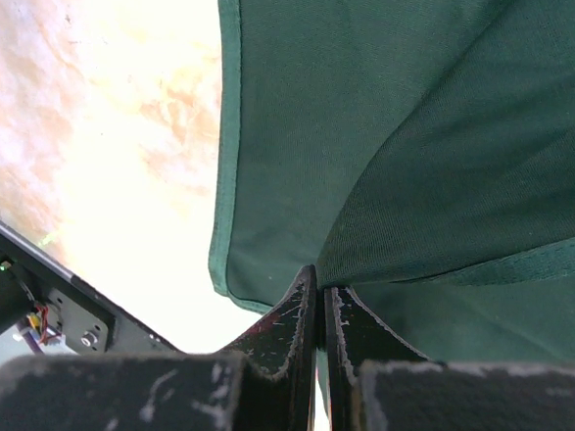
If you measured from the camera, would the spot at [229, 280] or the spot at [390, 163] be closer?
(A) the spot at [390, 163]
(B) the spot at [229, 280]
A
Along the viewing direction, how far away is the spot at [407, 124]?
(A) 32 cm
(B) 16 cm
B
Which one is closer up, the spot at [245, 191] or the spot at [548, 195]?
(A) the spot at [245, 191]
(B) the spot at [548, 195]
B
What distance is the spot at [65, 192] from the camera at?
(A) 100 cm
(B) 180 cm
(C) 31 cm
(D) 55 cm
C
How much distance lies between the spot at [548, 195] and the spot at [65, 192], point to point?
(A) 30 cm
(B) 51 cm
A
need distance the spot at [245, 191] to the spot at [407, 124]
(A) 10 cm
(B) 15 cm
A
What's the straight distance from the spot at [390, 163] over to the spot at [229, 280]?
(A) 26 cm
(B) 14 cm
B
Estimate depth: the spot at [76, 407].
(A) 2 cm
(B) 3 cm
B
